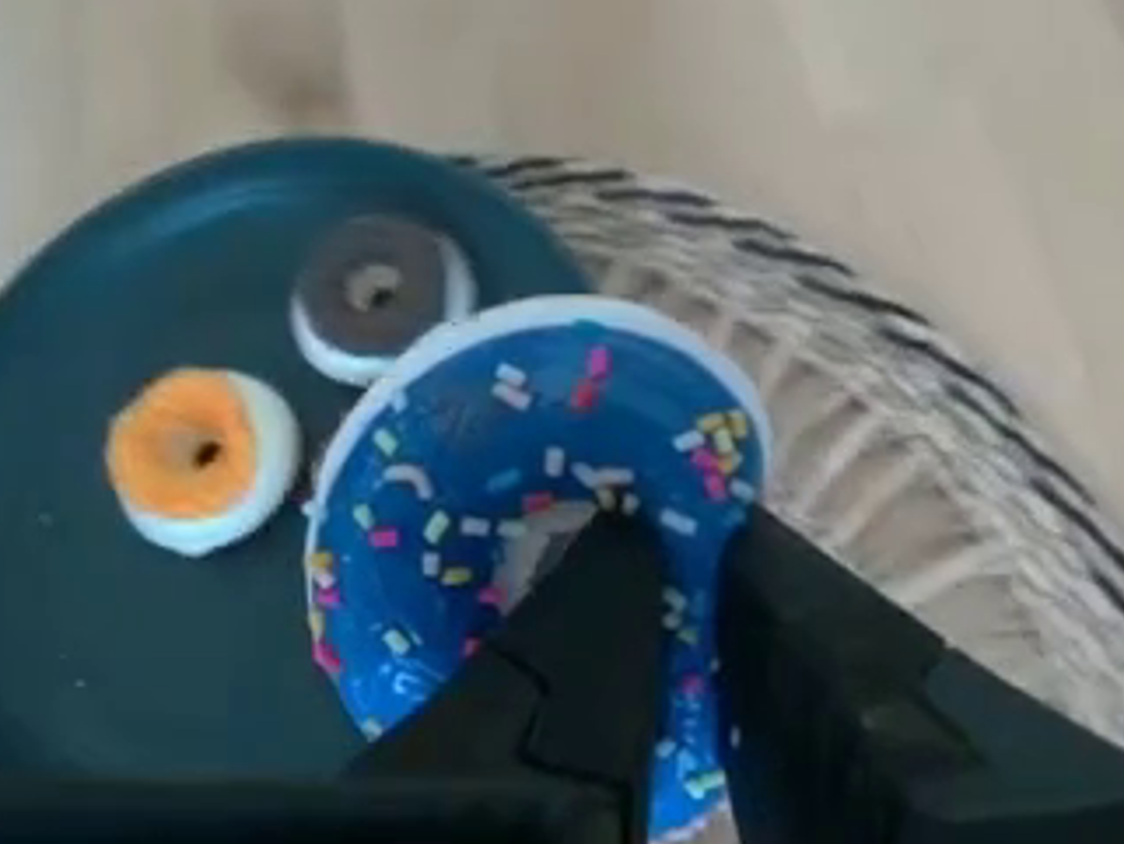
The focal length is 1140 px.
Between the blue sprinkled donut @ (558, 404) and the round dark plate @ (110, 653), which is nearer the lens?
the blue sprinkled donut
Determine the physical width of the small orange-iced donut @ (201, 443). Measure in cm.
approximately 4.9 centimeters
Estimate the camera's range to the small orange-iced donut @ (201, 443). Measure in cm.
approximately 29.5 centimeters
